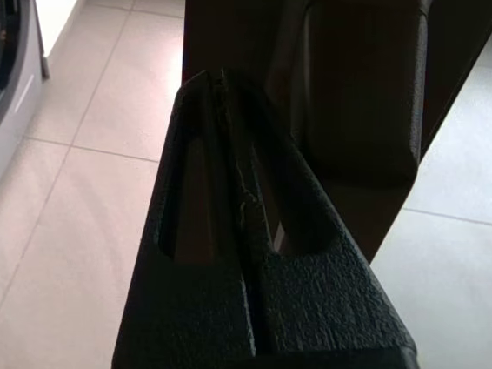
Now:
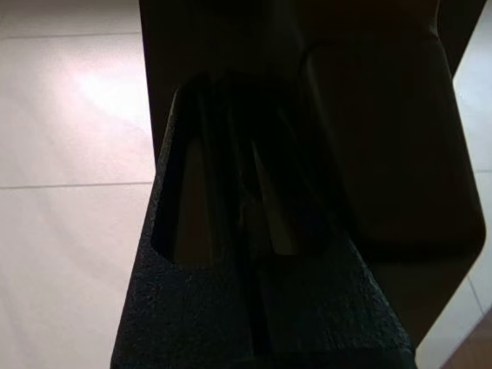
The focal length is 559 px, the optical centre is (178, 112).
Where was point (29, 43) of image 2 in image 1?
[162, 21]
